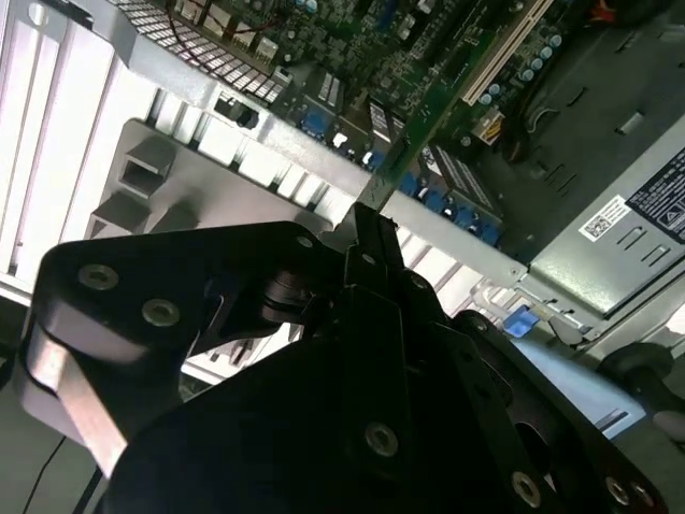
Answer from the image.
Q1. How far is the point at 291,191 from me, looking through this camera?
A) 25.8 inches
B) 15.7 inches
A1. B

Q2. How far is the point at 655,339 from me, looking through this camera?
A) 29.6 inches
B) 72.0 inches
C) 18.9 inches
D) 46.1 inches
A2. C

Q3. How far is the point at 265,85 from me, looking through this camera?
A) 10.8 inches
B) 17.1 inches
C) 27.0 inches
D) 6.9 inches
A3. A

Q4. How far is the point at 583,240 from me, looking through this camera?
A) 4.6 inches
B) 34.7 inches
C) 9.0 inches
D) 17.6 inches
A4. C

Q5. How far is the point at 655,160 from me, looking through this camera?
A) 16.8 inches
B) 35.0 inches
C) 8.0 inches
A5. C

